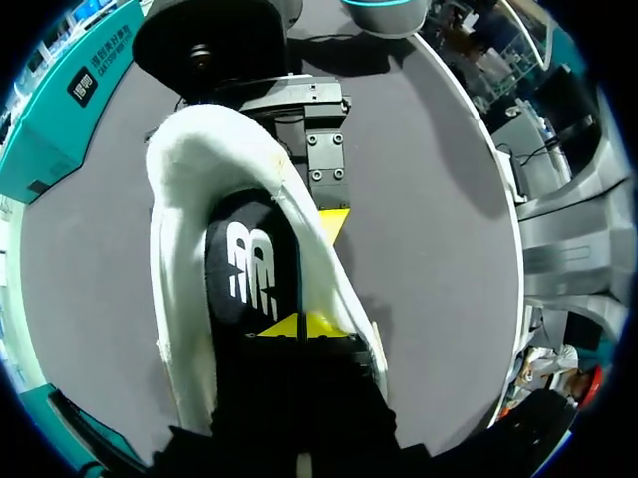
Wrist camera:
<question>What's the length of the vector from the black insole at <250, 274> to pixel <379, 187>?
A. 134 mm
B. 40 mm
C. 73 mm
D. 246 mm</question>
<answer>A. 134 mm</answer>
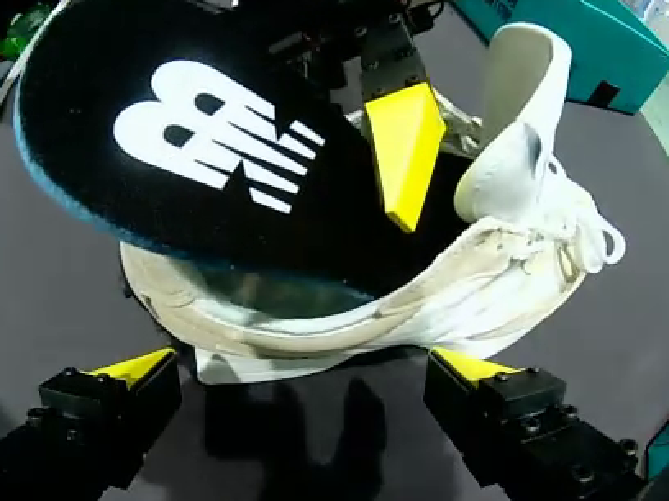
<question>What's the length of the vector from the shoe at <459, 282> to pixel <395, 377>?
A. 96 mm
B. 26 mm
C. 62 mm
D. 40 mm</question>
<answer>A. 96 mm</answer>
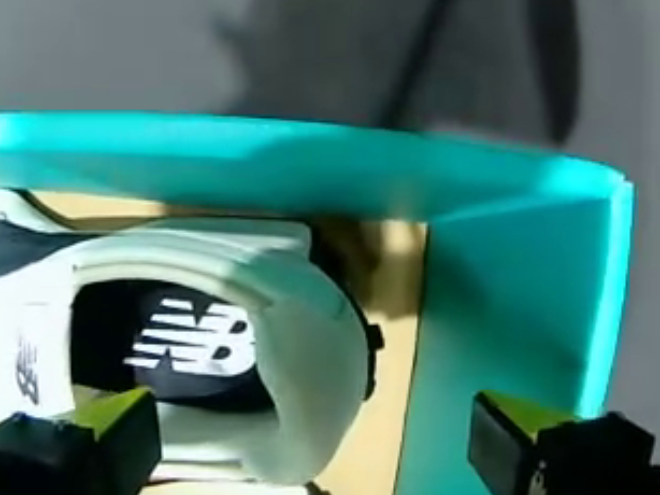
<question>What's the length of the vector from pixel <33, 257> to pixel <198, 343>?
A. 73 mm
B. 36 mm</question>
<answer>A. 73 mm</answer>
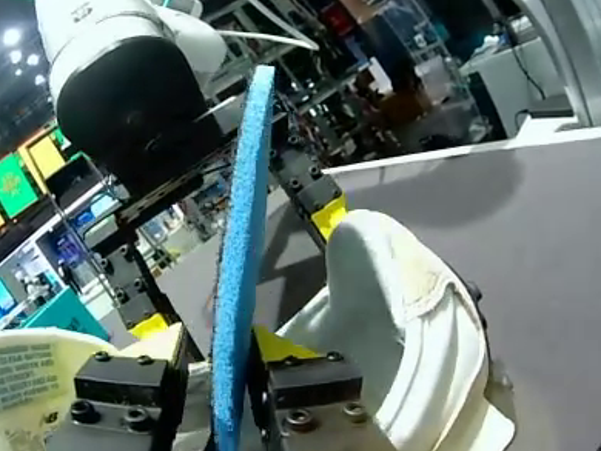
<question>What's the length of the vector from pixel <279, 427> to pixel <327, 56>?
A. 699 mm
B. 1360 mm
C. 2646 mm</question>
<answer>C. 2646 mm</answer>
